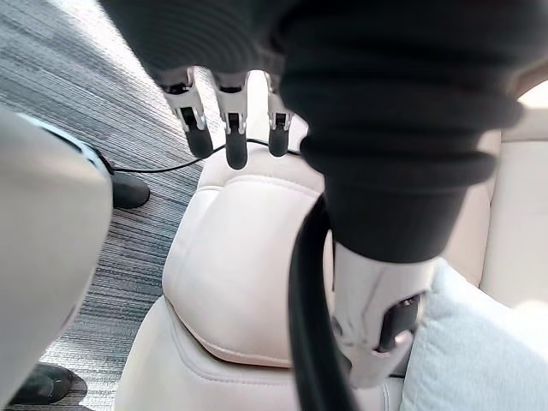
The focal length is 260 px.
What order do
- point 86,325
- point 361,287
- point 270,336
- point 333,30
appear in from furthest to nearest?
point 86,325
point 270,336
point 361,287
point 333,30

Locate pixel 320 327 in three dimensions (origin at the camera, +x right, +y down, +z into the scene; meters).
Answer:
(0.009, 0.025, 0.055)

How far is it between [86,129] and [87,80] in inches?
3.88

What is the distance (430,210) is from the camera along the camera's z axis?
0.056 m

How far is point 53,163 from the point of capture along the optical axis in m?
0.149

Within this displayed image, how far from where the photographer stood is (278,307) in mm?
250

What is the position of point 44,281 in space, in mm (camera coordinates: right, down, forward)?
(-132, 39, 145)

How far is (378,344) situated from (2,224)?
171 mm

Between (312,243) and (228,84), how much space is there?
9.2cm

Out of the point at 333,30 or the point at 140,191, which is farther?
the point at 140,191

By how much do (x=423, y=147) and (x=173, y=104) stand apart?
12.2cm

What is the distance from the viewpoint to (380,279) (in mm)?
67

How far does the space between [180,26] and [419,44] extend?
5.1 centimetres

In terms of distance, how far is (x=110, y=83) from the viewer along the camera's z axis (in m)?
0.534

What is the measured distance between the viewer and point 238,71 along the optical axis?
73mm

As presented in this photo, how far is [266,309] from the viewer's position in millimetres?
250

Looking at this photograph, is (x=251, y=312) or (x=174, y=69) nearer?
(x=174, y=69)

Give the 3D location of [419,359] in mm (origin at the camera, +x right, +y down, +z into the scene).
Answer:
(194, 205, 361)

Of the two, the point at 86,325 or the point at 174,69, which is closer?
the point at 174,69

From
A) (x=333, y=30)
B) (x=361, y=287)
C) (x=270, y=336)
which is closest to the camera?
(x=333, y=30)

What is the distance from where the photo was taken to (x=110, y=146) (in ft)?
1.744

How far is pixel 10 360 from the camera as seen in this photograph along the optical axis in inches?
5.31

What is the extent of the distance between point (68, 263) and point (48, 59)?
21.67 inches
